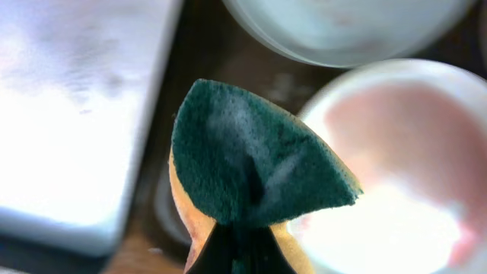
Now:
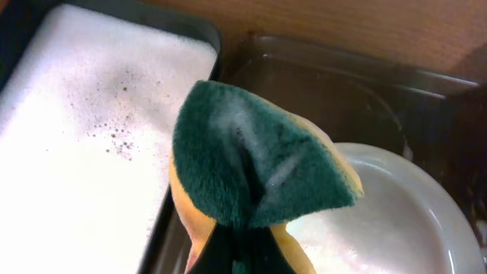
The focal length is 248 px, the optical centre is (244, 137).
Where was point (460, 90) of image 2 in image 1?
out of view
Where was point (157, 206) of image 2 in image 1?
[142, 116]
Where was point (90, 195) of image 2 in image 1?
[67, 110]
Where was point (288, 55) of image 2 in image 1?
out of view
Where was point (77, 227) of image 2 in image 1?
[59, 144]
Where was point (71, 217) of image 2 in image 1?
[49, 134]
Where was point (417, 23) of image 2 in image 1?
out of view
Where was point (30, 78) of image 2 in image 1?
out of view
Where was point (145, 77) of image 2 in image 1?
out of view
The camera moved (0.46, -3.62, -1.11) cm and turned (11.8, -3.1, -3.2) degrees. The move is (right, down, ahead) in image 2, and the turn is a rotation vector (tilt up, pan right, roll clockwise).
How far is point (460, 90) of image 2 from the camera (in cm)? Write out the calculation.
In image 1: out of view, so can't triangulate
Depth by eye ≈ 22.7 cm
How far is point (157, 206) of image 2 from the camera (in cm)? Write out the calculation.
In image 1: (142, 116)
Lens distortion: small
Corrected for the turn = (142, 116) rotated by (-11.8, 3.1, 3.2) degrees = (157, 162)
Parallax in y = 162 - 206 = -44 px
Pixels from centre = 162 - 137 = 25 px
Depth = (focal length · move down - pixels from centre · move ahead) / parallax = (248 · (-3.62) - 25 · (-1.11)) / (-44) = (-897.76 - (-27.75)) / (-44) = -870.01 / (-44) = 19.8 cm
